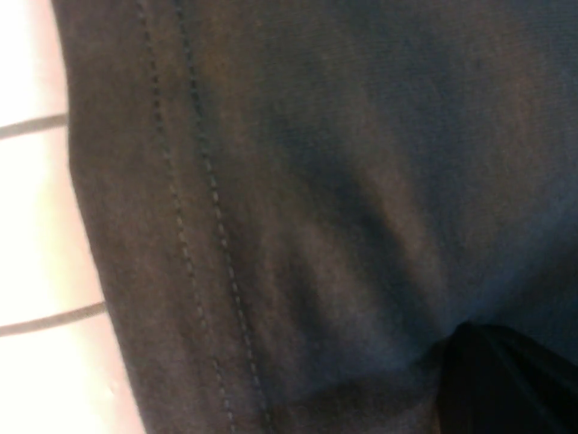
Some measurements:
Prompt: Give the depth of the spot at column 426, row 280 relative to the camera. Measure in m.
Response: ~0.107 m.

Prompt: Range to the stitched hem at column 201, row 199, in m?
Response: ~0.102 m.

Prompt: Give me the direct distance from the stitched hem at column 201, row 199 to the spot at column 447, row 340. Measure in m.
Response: ~0.056 m.

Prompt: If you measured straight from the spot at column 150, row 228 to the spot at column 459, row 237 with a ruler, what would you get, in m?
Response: ~0.060 m.

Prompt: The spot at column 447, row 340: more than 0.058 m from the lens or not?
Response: Yes.

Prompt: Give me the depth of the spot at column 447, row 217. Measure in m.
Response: ~0.107 m.

